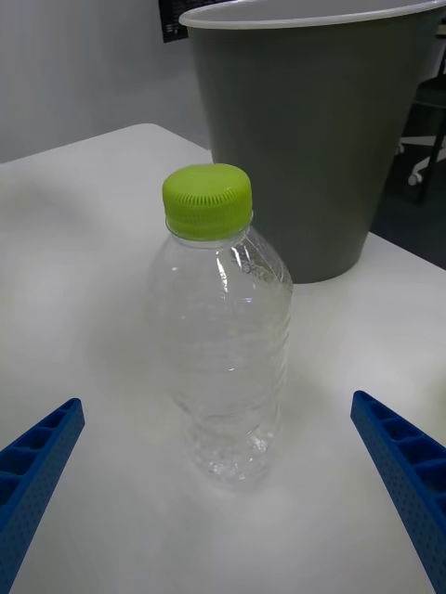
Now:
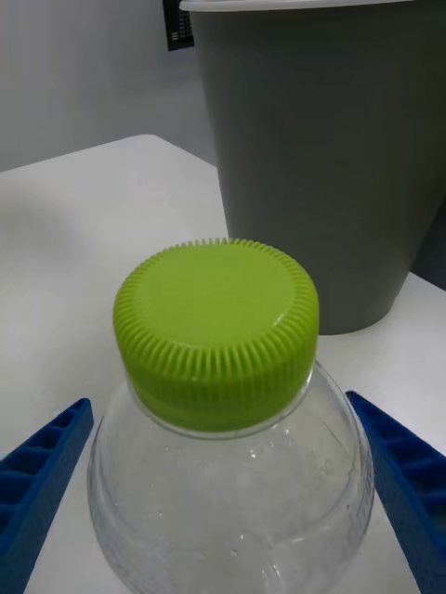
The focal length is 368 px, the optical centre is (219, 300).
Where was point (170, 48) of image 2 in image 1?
[165, 40]
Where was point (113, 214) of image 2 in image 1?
[121, 195]
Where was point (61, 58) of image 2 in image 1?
[60, 52]
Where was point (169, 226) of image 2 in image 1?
hidden
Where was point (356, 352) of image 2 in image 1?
[325, 295]
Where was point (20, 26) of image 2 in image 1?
[20, 21]
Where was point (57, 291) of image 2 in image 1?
[77, 258]
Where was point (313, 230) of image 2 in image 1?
[286, 193]
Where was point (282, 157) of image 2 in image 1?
[259, 136]
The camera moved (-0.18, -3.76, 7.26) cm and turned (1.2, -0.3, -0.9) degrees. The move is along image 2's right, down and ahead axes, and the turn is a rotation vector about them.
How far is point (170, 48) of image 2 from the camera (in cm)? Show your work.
Match in image 1: (165, 40)
Lens distortion: small
Corrected for the turn = (165, 40) rotated by (-1.2, 0.3, 0.9) degrees = (172, 51)
Shift in y = 51 - 48 = 3 px, too small to triangulate
Depth ~ 119.7 cm
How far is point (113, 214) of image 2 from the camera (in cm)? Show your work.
Match in image 1: (121, 195)
Lens distortion: small
Corrected for the turn = (121, 195) rotated by (-1.2, 0.3, 0.9) degrees = (125, 202)
Shift in x = 125 - 113 = 12 px
Pixels from centre = 125 - 219 = -94 px
Depth = (focal length * move right - pixels from centre * move ahead) / shift = (368 * (-0.18) - (-94) * 7.26) / 12 = (-66.24 - (-682.44)) / 12 = 616.2 / 12 = 51.4 cm
